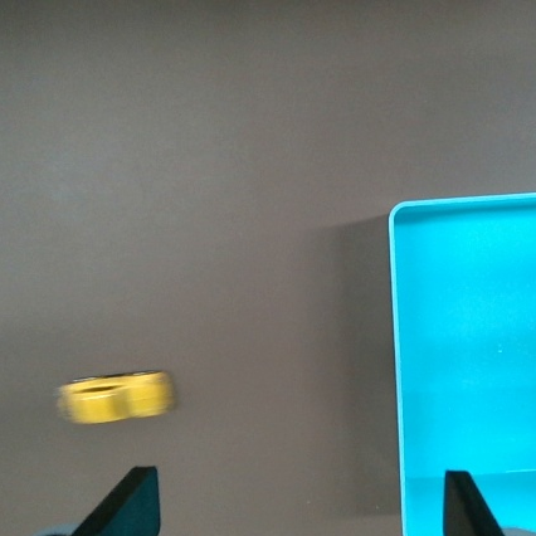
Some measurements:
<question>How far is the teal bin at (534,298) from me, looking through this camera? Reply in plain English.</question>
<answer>Estimated at 50.8 centimetres.</answer>
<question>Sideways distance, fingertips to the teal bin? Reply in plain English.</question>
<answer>21.9 centimetres right to line up with the teal bin.</answer>
